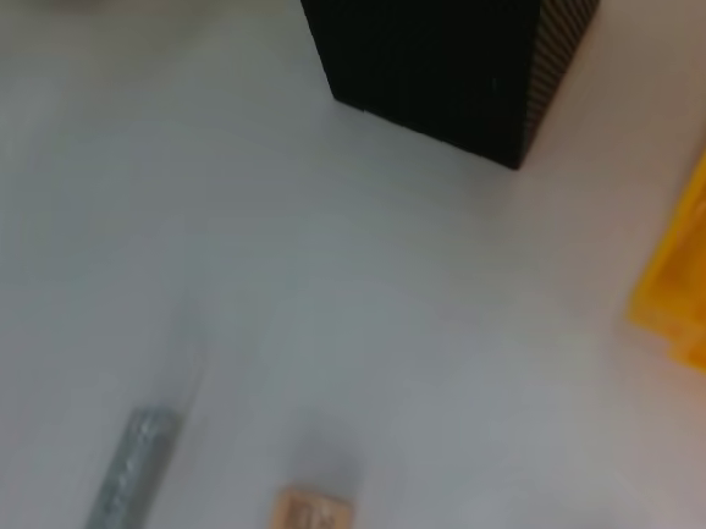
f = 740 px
Could you estimate how much farther the spot at 153,170 is from the camera than the spot at 280,486? 4.1 cm
Could you estimate how much farther the spot at 105,97 is from the camera than the spot at 380,271? 3.7 cm
So is the spot at 622,32 further from the camera than 40 cm, would you say? no
From the camera, how far is the spot at 408,100? 23.3 cm
What depth would a depth sensor at the camera report for the spot at 390,302? 23.4 cm
how far the spot at 390,302 from the spot at 408,100 6.4 cm
distance the spot at 280,486 and the spot at 380,271 7.3 cm
